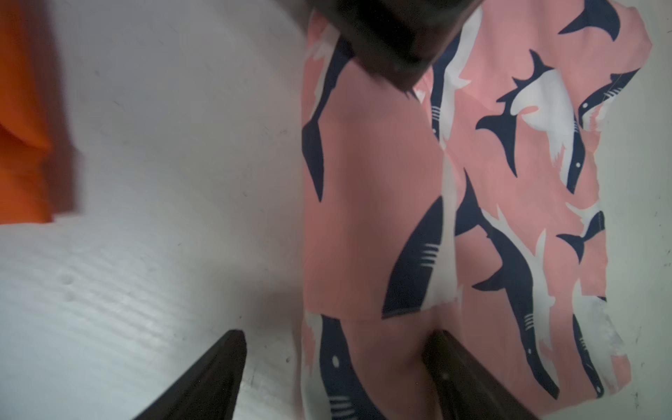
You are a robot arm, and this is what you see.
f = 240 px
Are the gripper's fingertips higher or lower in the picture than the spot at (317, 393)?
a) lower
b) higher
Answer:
b
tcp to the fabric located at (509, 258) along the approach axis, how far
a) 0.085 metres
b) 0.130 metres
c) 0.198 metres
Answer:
a
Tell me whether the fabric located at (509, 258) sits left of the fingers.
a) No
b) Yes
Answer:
a
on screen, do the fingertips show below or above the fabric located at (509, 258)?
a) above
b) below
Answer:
b
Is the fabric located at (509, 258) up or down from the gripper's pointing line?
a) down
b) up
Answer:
a
